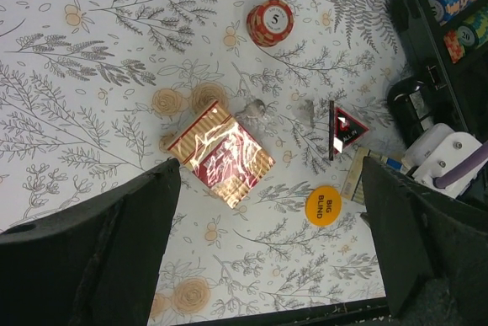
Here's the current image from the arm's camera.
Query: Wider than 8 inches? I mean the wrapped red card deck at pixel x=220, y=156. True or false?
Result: false
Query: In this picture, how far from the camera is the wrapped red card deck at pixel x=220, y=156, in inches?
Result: 12.6
